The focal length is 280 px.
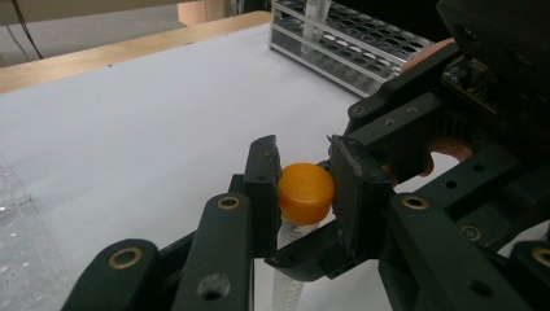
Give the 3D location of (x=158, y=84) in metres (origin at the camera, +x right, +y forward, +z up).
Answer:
(-0.146, 0.354, 0.089)

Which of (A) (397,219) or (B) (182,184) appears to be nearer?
(A) (397,219)

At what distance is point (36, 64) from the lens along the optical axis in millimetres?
388

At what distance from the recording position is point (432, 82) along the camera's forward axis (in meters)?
0.124

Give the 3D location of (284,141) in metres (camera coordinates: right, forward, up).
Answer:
(0.011, 0.308, 0.015)

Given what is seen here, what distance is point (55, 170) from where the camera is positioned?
0.799 ft

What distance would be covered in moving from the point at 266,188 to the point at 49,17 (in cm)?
157.2

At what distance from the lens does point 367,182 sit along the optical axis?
0.248 ft

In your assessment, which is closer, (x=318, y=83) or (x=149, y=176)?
(x=149, y=176)

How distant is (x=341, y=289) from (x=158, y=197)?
0.534ft

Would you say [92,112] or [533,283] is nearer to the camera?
[533,283]

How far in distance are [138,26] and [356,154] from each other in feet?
7.716

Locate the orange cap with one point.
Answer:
[305,192]

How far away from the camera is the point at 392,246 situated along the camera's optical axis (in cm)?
7.3

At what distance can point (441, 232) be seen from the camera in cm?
6.1

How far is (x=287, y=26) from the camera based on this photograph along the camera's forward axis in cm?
43.0

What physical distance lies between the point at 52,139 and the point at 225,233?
0.956ft

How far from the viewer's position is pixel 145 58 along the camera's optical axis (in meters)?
0.394
